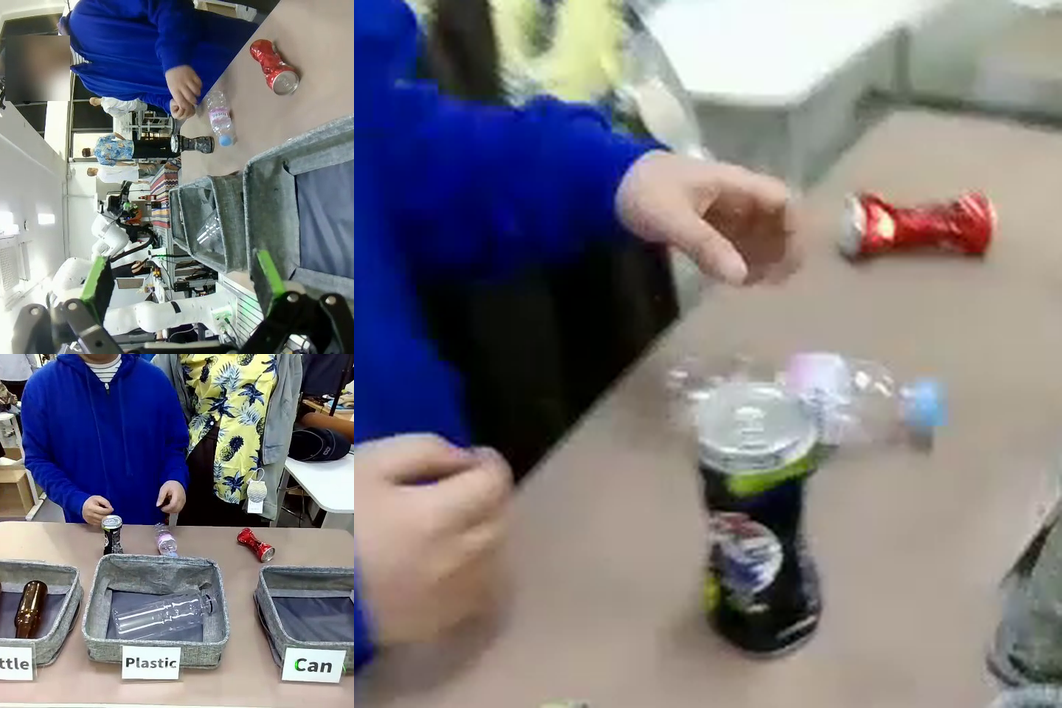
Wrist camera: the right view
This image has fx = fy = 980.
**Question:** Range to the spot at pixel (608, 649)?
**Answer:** 0.484m

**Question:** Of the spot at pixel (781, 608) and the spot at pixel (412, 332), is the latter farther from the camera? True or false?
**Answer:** true

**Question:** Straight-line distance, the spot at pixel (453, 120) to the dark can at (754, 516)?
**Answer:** 0.348m

